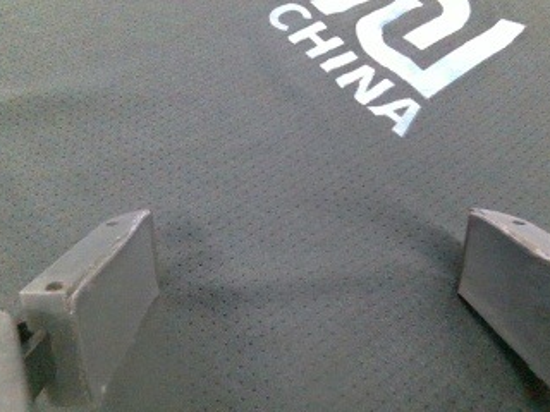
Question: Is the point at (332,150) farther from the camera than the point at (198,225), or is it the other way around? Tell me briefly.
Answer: The point at (332,150) is further away.

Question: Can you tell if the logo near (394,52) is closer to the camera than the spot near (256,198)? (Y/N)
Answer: N

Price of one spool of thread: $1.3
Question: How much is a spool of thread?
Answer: $1.3

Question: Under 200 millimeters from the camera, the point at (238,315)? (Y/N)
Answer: Y

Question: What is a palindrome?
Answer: A palindrome is a word or phrase that reads the same forwards and backwards.

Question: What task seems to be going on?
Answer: An open gripper is positioned over dark fabric, perhaps about to grasp it.

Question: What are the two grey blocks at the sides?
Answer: Gripper fingers

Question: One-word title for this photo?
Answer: Fabric

